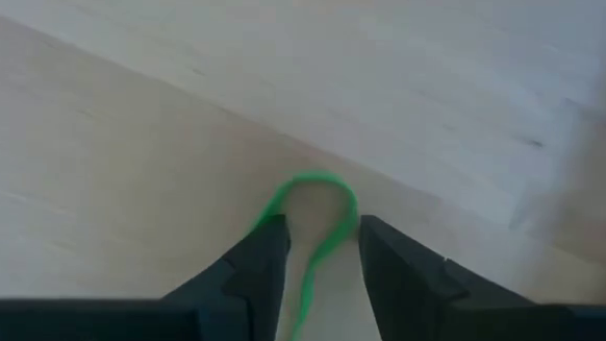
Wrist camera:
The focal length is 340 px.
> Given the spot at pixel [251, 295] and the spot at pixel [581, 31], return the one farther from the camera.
The spot at pixel [581, 31].
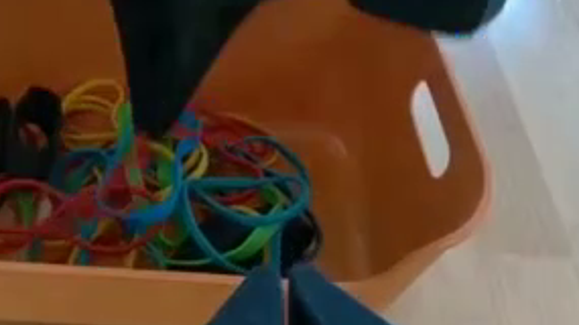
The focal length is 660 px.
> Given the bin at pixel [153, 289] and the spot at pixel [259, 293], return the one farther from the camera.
The bin at pixel [153, 289].
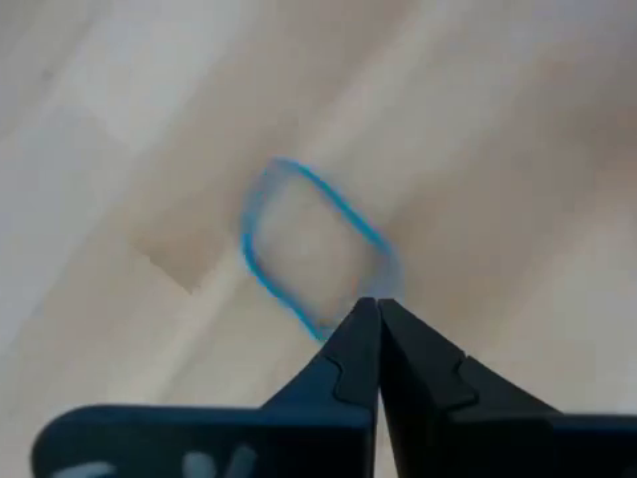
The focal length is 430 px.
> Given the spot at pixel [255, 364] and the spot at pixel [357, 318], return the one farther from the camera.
The spot at pixel [255, 364].
